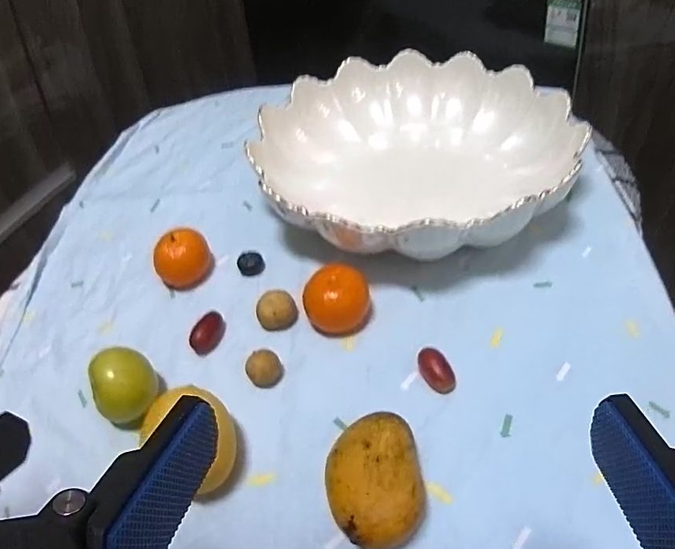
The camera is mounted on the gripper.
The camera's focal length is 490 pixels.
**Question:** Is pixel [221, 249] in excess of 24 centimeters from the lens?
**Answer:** yes

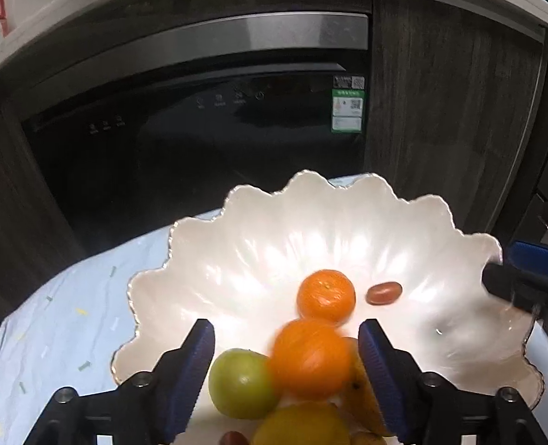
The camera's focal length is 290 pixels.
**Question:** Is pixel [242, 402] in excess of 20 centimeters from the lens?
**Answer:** no

